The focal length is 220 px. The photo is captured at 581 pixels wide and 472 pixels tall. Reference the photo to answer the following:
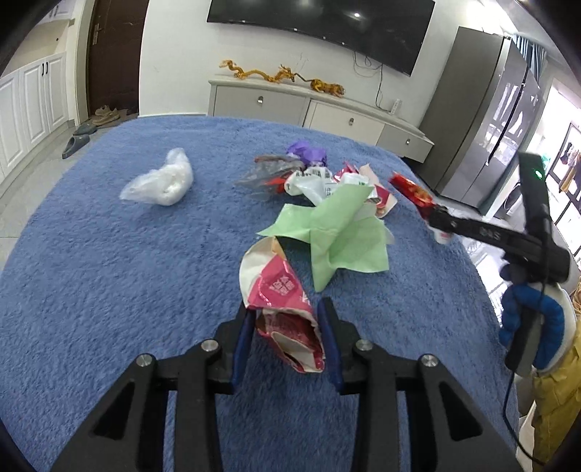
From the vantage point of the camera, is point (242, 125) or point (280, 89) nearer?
point (242, 125)

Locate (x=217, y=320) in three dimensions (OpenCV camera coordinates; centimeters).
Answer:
(-4.4, 4.8, 13.2)

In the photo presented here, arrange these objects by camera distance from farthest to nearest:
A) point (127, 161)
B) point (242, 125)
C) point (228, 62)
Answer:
1. point (228, 62)
2. point (242, 125)
3. point (127, 161)

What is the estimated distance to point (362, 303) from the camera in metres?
0.163

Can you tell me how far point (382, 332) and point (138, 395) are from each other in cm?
15.8

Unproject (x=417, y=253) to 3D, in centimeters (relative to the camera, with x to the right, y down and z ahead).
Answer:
(14.5, 1.0, 22.0)

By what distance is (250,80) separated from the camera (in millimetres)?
1112

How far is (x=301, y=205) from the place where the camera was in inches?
8.89

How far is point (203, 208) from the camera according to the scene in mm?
193

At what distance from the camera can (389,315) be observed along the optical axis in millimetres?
160

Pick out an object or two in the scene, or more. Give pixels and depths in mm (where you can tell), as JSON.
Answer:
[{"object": "green paper", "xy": [338, 233], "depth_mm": 152}, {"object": "fridge", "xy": [487, 138]}, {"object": "blue rug", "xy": [108, 276], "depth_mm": 127}, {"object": "clear plastic bag", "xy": [159, 181]}]

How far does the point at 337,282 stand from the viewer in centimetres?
17.3

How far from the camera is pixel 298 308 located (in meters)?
0.101

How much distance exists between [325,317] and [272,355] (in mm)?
52

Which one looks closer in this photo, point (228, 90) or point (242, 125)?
point (242, 125)

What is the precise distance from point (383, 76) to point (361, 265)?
1.930 m

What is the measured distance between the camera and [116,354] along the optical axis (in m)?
0.095

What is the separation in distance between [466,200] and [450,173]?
0.538 metres
